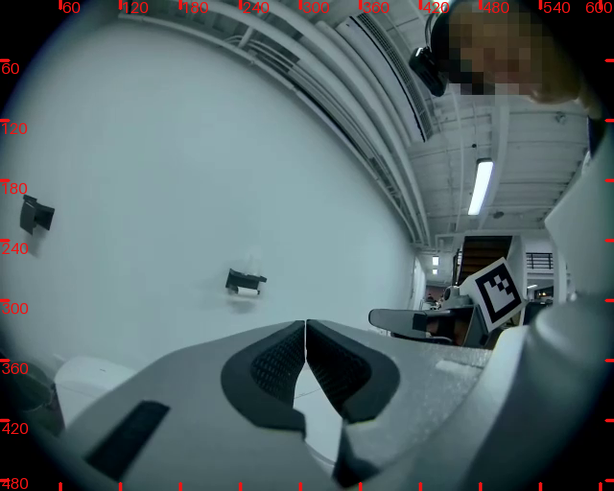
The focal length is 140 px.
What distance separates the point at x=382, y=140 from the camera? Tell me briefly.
1.24 m.

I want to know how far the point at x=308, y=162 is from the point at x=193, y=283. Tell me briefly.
Straight line: 1.14 m.

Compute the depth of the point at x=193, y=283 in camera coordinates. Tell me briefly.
Around 0.57 m.

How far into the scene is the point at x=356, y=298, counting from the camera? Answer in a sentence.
The depth is 1.53 m.

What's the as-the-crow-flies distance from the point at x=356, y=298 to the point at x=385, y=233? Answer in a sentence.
I get 1.24 m.

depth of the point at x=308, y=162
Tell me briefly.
1.08 m from the camera.

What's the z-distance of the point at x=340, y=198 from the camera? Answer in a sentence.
It's roughly 1.35 m from the lens.

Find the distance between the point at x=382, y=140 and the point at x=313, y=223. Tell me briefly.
approx 1.22 m

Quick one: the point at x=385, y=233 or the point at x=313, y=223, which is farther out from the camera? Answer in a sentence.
My answer is the point at x=385, y=233.

